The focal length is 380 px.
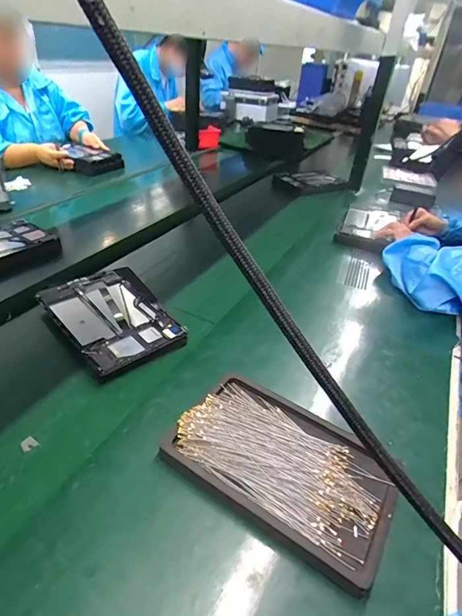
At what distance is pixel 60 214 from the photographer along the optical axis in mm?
1543

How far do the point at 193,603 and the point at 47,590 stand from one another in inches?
5.01

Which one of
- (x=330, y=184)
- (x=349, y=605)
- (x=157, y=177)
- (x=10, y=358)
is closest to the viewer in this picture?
(x=349, y=605)

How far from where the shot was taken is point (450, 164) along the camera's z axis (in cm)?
77.8

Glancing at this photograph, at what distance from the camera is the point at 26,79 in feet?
3.950

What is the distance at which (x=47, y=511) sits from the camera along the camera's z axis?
1.247ft

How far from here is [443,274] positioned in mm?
697

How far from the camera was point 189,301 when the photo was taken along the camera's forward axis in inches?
29.52

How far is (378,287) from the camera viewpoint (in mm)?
834

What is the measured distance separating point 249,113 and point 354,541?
2.308m

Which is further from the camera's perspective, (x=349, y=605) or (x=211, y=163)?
(x=211, y=163)

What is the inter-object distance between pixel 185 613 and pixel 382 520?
0.687 feet

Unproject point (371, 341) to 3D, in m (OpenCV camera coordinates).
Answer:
(0.242, 0.057, 0.648)

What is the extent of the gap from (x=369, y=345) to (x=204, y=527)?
15.70 inches

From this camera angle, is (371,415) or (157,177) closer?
(371,415)

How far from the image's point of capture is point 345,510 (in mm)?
392

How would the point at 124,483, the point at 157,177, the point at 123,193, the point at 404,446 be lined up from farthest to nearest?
the point at 157,177 → the point at 123,193 → the point at 404,446 → the point at 124,483

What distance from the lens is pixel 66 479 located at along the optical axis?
410 millimetres

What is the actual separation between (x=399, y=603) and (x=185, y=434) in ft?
0.840

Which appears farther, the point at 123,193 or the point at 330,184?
the point at 123,193

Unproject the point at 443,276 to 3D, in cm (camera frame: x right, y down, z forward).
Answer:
(39.2, -5.8, 69.8)

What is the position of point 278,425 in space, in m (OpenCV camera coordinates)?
(0.059, 0.146, 0.469)

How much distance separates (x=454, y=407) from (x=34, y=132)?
141.2 centimetres
